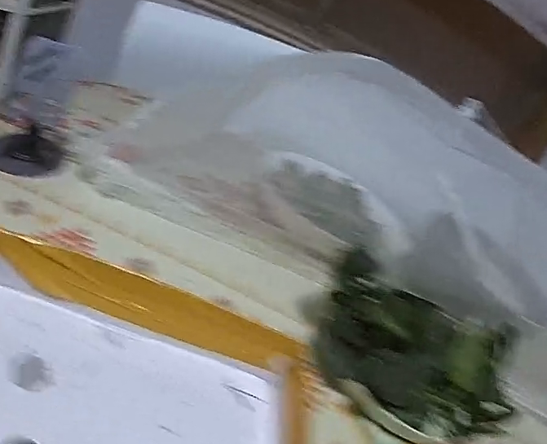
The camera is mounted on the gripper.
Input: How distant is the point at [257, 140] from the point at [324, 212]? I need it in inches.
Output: 4.4
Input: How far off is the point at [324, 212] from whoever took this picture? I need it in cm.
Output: 55.4
